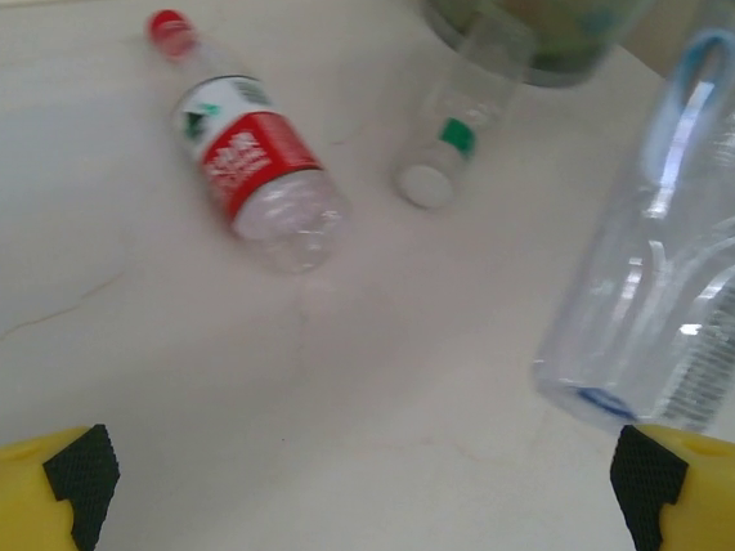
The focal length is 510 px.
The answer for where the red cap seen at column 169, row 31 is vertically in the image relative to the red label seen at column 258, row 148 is up.
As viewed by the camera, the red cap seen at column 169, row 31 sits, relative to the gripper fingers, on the left.
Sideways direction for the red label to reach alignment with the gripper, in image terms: right.
